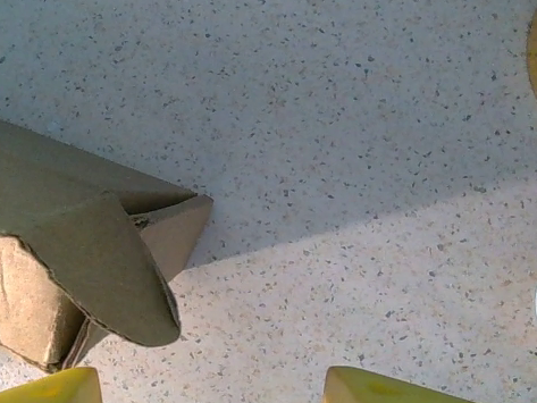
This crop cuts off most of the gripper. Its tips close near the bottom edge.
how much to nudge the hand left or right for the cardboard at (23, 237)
That's 0.047 meters left.
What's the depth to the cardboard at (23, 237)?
0.110 meters from the camera.
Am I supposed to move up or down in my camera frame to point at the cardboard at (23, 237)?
Move up in the image.
